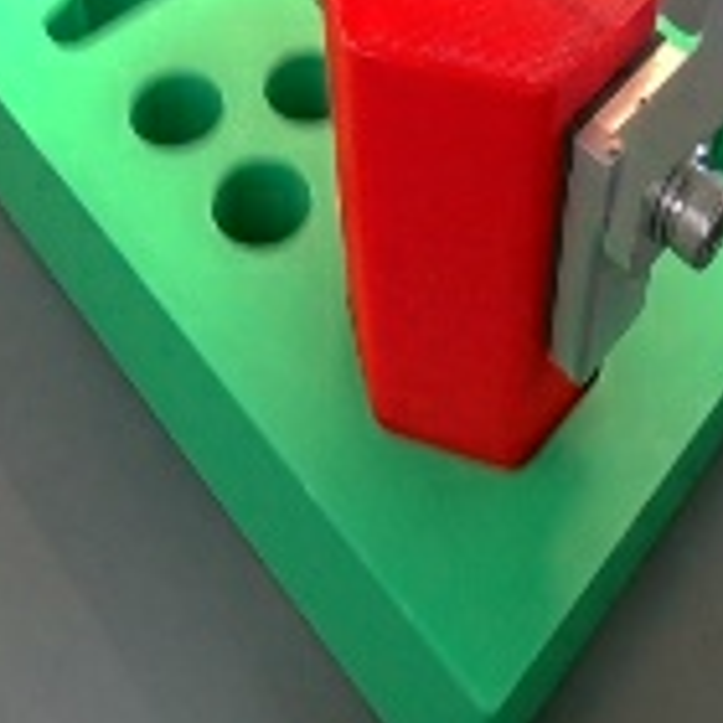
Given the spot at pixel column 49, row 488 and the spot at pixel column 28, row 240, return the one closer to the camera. spot at pixel column 49, row 488
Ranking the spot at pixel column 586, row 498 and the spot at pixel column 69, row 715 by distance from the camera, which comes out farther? spot at pixel column 69, row 715
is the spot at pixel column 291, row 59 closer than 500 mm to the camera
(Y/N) Y.
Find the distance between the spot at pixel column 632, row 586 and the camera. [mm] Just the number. 189
